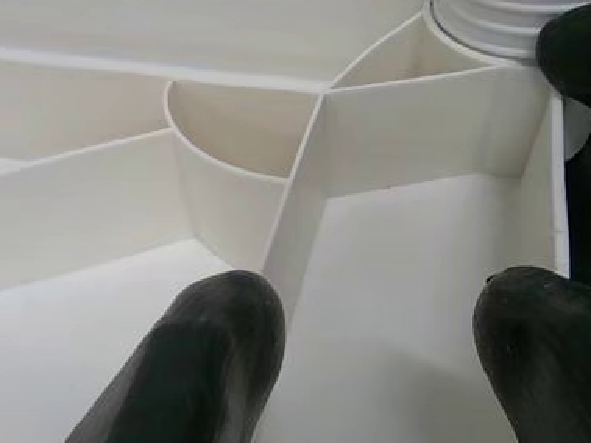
Q1. Report the depth value at the surface at (362, 372).
a: 138 mm b: 214 mm c: 90 mm
A1. a

Q2. Estimate the distance from the camera to the corner socket at (506, 86).
a: 163 mm b: 252 mm
A2. a

Q3. camera to the surface at (56, 261) distance pls
a: 30 mm b: 54 mm c: 174 mm d: 97 mm
A3. c

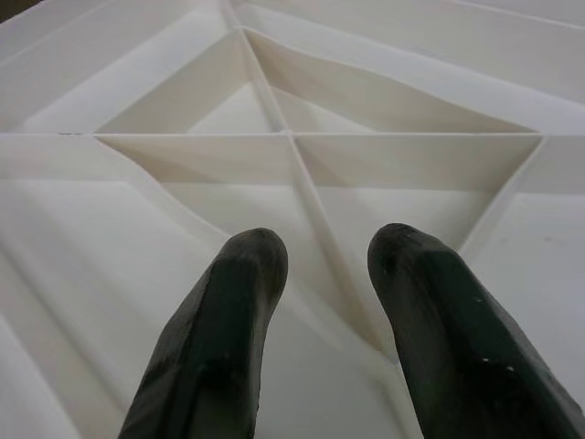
Q4. Report the depth value at the surface at (243, 267).
a: 38 mm b: 73 mm
A4. b

Q5. Estimate the distance from the camera to the surface at (436, 313).
a: 65 mm b: 130 mm c: 262 mm d: 528 mm
A5. a

Q6. camera to the surface at (114, 250) distance pls
a: 154 mm b: 229 mm
A6. a

